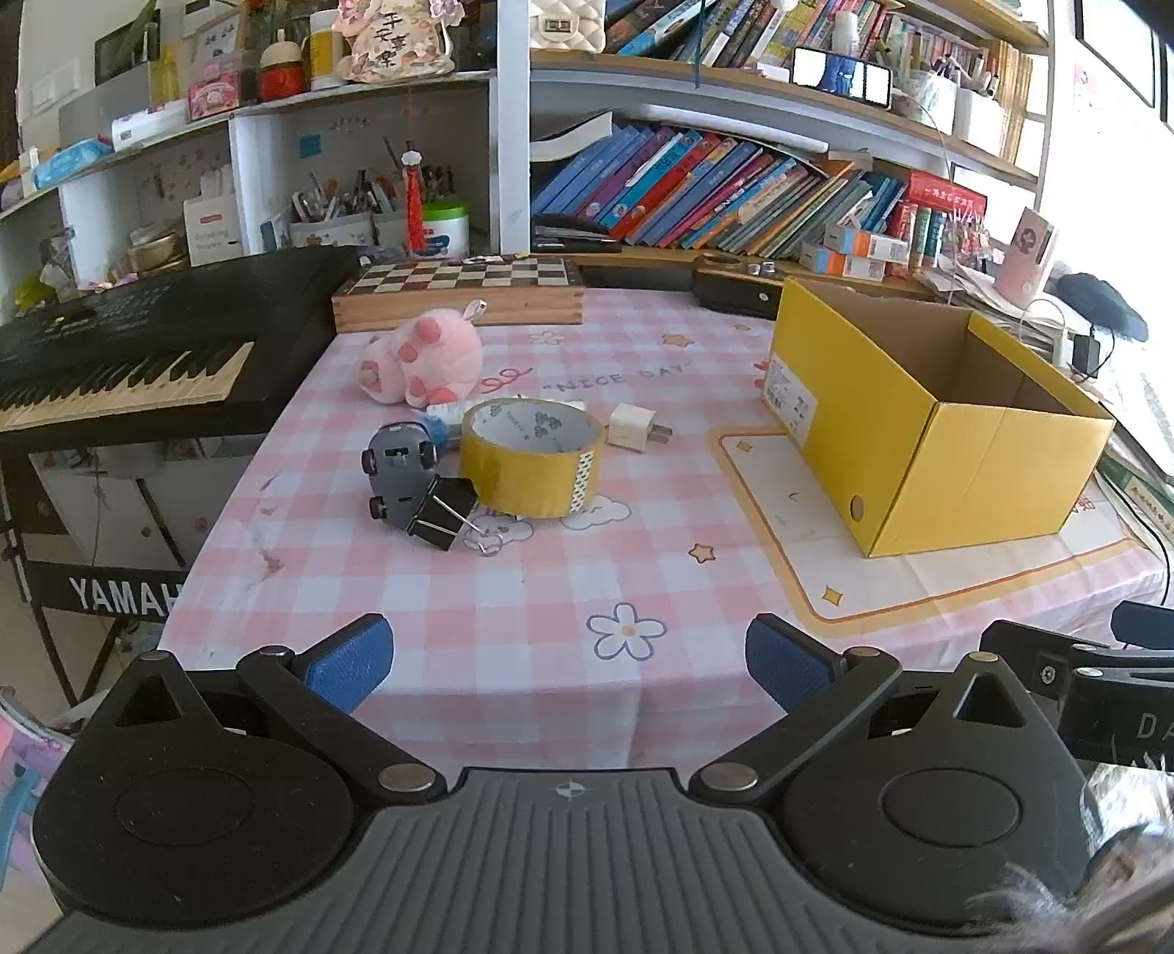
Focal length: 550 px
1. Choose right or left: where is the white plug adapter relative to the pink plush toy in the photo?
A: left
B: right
B: right
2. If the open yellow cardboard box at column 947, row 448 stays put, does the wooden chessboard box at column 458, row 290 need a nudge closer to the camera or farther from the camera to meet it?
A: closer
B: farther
A: closer
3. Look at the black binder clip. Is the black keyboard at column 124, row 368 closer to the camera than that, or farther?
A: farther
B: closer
A: farther
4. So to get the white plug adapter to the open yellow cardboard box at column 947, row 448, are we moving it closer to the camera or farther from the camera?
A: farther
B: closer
B: closer
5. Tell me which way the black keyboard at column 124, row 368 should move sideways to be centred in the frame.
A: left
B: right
B: right
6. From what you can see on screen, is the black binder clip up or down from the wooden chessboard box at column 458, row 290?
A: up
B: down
B: down
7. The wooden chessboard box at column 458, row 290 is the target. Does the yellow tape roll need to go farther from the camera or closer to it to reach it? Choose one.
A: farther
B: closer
A: farther
